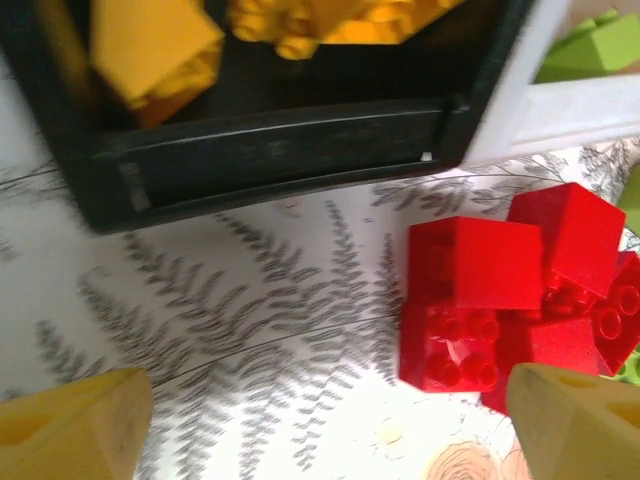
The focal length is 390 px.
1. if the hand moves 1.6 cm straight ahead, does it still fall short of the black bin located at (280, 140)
Yep
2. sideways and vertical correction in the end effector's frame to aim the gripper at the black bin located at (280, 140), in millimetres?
Left by 14 mm, up by 50 mm
